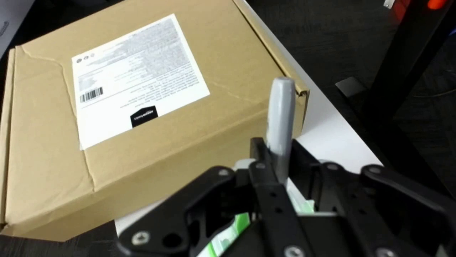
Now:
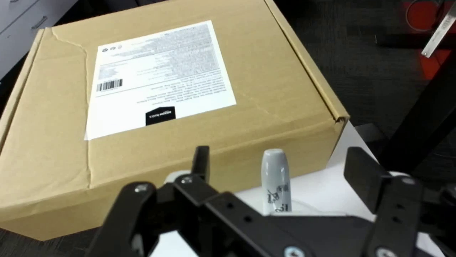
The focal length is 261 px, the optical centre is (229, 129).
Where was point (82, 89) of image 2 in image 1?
[67, 103]
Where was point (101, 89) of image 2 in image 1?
[84, 100]
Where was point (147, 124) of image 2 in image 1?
[134, 126]
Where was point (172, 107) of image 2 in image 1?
[153, 107]
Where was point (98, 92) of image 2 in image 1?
[82, 103]
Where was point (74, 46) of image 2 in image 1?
[49, 61]
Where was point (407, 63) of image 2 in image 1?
[380, 10]
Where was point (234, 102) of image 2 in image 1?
[208, 93]
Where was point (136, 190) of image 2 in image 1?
on the gripper
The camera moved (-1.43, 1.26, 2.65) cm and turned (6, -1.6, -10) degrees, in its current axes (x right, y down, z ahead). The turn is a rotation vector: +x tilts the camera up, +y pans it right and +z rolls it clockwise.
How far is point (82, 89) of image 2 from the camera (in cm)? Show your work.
In image 1: (67, 103)
Lens distortion: small
With the camera's turn undone = (67, 103) rotated by (-6, 1.6, 10) degrees = (83, 104)
Shift in y = 104 - 89 = 15 px
Pixels from centre = 104 - 129 = -25 px
Depth = (focal length * move down - pixels from centre * move ahead) / shift = (261 * 1.26 - (-25) * 2.65) / 15 = (328.86 - (-66.25)) / 15 = 395.11 / 15 = 26.3 cm
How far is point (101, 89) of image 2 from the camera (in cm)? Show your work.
In image 1: (84, 100)
Lens distortion: small
With the camera's turn undone = (84, 100) rotated by (-6, 1.6, 10) degrees = (100, 104)
Shift in y = 104 - 89 = 15 px
Pixels from centre = 104 - 129 = -25 px
Depth = (focal length * move down - pixels from centre * move ahead) / shift = (261 * 1.26 - (-25) * 2.65) / 15 = (328.86 - (-66.25)) / 15 = 395.11 / 15 = 26.3 cm
